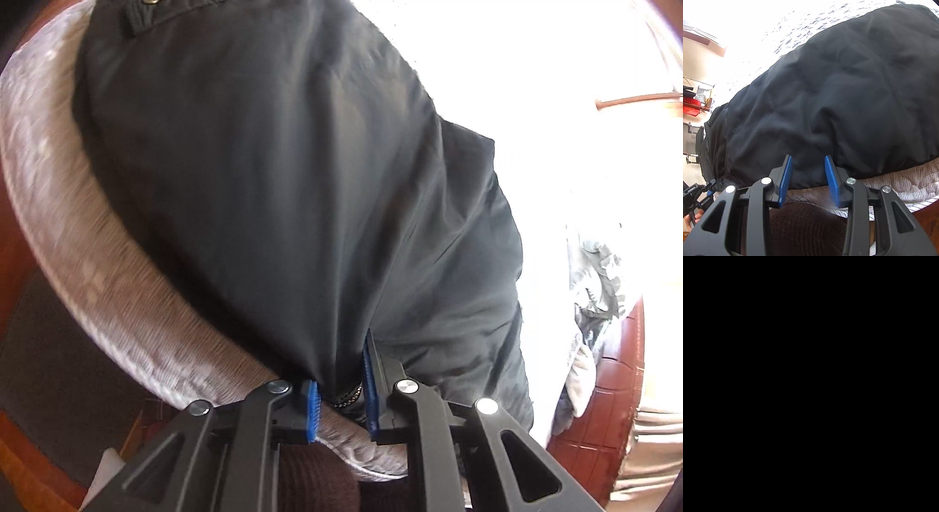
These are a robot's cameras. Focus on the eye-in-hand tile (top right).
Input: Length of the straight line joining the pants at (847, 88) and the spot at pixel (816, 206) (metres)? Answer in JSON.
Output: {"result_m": 0.163}
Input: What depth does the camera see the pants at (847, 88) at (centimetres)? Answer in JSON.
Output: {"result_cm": 11.9}
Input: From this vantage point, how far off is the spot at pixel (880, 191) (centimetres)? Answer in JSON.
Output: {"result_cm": 6.3}
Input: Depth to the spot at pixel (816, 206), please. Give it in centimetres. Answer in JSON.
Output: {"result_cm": 15.2}
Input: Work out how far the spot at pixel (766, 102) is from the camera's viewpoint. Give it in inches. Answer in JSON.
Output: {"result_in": 7.2}
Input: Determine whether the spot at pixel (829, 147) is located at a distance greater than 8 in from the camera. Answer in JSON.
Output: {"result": false}
